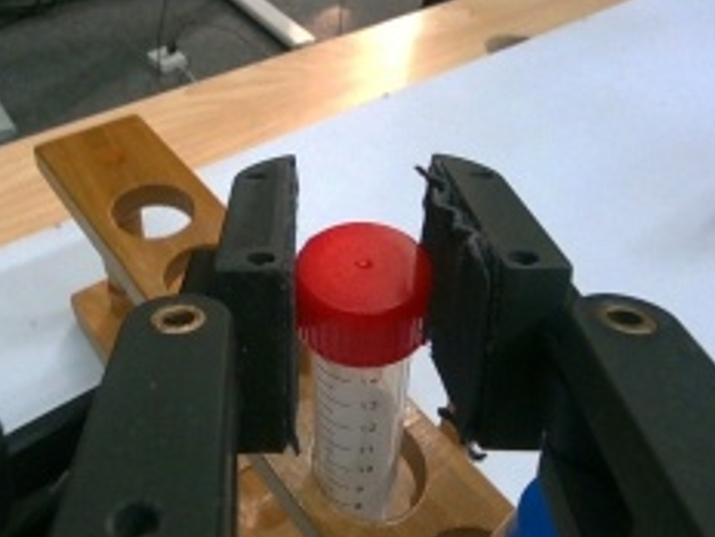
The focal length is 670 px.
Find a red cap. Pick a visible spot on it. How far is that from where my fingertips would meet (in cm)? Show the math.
Where the fingertips would meet: at (355, 236), depth: about 11.4 cm
Red cap: at (365, 263), depth: about 9.7 cm
Forward = object depth - fingertip depth = 9.7 - 11.4 = -1.7 cm
Right of the fingertips: about 0.0 cm
Down from the fingertips: about 0.3 cm
Total distance = sqrt(forward^2 + right^2 + down^2) = sqrt((-1.7)^2 + 0.0^2 + 0.3^2) = 1.7 cm
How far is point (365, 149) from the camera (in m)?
0.356
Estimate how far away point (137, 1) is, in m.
1.822
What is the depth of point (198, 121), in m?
0.401
